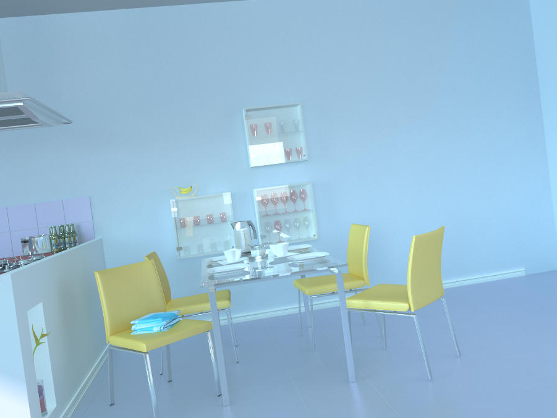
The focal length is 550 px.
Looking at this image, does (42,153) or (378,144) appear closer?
(42,153)

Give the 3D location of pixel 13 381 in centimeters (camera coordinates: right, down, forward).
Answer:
(-106, 69, 224)

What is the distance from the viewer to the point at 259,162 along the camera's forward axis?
13.7 feet

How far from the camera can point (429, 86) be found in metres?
4.50

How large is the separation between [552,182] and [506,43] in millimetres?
1250

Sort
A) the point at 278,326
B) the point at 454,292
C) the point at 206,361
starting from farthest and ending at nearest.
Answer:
the point at 454,292, the point at 278,326, the point at 206,361

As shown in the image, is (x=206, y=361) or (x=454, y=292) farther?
(x=454, y=292)

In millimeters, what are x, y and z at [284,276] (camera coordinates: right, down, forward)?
(32, 337, 2764)

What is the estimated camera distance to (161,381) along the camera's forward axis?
10.4 ft

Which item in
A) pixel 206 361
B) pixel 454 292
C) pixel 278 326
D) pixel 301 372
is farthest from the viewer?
pixel 454 292

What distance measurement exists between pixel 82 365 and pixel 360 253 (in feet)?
5.82

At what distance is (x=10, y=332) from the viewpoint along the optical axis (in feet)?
7.34

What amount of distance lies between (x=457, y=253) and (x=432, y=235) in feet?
6.63

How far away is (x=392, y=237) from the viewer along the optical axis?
449 cm

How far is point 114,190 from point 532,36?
3692 millimetres

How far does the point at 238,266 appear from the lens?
10.1ft

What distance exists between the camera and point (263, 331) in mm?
3937

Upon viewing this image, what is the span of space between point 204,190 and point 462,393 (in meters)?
2.51

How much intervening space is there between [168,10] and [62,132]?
1231mm

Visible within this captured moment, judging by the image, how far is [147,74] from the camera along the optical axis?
4.20 metres

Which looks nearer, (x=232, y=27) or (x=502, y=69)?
(x=232, y=27)

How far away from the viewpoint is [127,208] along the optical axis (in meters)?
4.21

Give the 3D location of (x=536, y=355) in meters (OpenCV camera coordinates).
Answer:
(1.30, 0.74, 2.75)
